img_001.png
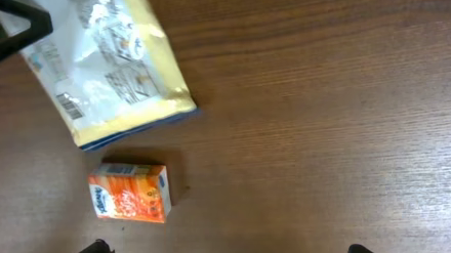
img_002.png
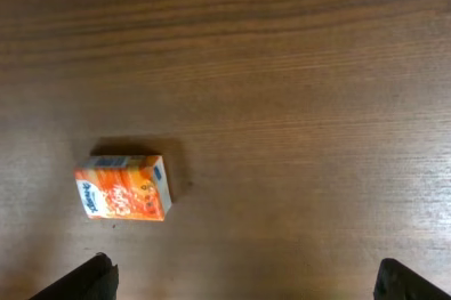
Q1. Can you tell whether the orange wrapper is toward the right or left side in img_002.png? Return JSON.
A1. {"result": "left"}

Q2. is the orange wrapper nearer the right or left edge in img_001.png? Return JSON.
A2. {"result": "left"}

